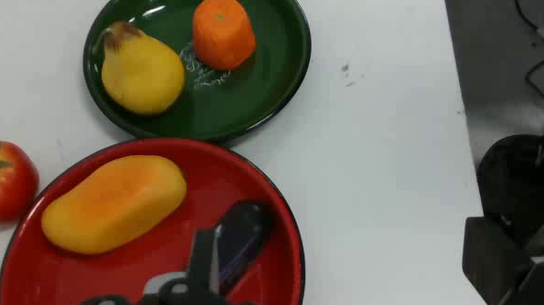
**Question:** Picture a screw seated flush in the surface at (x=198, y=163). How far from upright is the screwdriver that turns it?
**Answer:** 56 deg.

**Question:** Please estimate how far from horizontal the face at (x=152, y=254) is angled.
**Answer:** 2 deg.

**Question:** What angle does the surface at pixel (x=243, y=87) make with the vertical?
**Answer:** 88 deg.

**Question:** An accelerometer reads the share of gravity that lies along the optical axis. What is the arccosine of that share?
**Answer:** 29 deg.

